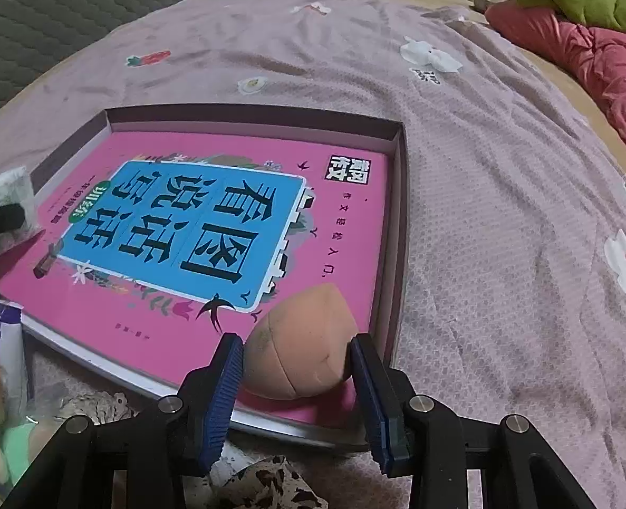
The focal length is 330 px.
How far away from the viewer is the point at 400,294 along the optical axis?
0.445 feet

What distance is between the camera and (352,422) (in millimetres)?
116

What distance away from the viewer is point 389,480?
0.369 ft

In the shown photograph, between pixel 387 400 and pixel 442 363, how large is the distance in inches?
3.47

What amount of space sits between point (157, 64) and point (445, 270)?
46.7 centimetres

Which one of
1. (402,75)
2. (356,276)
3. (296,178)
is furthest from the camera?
(402,75)

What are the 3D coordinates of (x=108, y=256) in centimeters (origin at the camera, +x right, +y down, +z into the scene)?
(-13.2, 0.1, 18.2)

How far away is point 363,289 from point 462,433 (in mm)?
112

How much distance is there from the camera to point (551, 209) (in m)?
0.217

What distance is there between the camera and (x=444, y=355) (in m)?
0.151

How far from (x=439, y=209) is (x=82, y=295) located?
24.0cm

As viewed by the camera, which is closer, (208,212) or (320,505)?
(320,505)

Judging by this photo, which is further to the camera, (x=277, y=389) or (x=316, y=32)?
(x=316, y=32)

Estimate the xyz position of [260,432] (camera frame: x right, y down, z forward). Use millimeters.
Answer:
(-18, 64, 103)

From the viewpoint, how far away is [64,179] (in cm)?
23.7

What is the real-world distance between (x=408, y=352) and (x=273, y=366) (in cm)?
7.6

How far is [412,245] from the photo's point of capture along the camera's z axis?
19.3cm

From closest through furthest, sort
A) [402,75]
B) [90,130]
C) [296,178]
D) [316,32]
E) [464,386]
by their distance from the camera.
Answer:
[464,386], [296,178], [90,130], [402,75], [316,32]

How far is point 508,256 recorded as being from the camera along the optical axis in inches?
7.47

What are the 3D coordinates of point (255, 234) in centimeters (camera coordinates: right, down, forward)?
(-3.5, -1.2, 19.6)

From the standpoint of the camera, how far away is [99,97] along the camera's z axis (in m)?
0.328

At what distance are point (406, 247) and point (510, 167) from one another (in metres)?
0.175

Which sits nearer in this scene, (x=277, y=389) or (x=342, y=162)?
(x=277, y=389)
